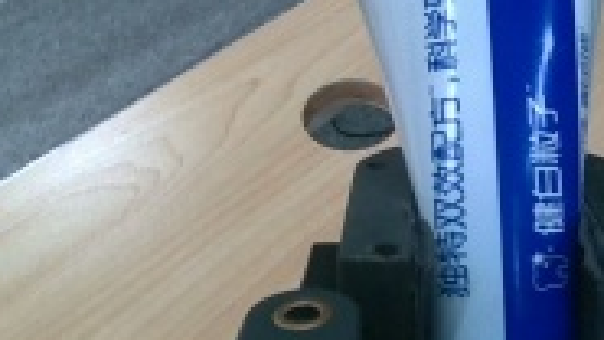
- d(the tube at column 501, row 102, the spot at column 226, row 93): 30.1 centimetres
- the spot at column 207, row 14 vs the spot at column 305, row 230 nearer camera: the spot at column 305, row 230
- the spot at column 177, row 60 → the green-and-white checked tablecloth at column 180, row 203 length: no green-and-white checked tablecloth in this image
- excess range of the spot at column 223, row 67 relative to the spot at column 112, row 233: 6.2 centimetres
